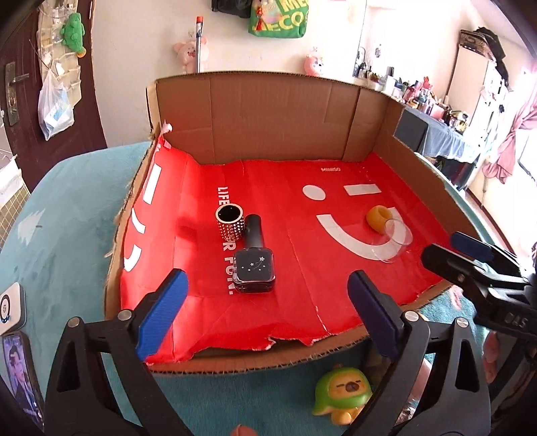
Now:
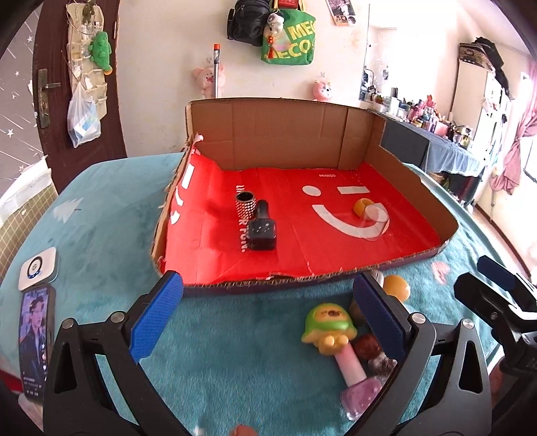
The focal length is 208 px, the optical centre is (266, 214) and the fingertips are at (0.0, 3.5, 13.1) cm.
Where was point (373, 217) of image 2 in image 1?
[389, 230]
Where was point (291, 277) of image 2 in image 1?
[299, 343]
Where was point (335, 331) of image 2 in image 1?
[354, 408]
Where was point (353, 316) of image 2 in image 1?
[372, 379]
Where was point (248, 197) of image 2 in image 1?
[233, 214]
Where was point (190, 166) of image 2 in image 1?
[156, 168]
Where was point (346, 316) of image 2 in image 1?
[366, 384]
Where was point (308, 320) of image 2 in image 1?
[319, 390]
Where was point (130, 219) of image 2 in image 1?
[90, 242]
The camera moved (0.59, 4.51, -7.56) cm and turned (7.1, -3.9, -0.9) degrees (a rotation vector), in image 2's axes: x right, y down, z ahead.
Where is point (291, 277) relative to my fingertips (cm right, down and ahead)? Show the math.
Same point in image 1: (299, 343)
Lens distortion: too large to triangulate
Depth by eye: about 16.5 cm
Right of the camera: about 2.1 cm
Down from the camera: about 5.2 cm
From the fingertips = (right, down, depth) - fingertips = (2.1, 5.2, 16.5) - (0.0, 3.5, 13.1) = (2.1, 1.7, 3.4) cm
Would the fingertips close on that exact spot? no
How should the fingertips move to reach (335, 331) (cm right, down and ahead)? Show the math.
Same point in image 1: (354, 408)
Lens distortion: too large to triangulate
Depth by eye: about 13.6 cm
Right of the camera: about 5.3 cm
Down from the camera: about 9.1 cm
From the fingertips = (right, down, depth) - fingertips = (5.3, 9.1, 13.6) - (0.0, 3.5, 13.1) = (5.3, 5.6, 0.5) cm
Would the fingertips close on that exact spot? no
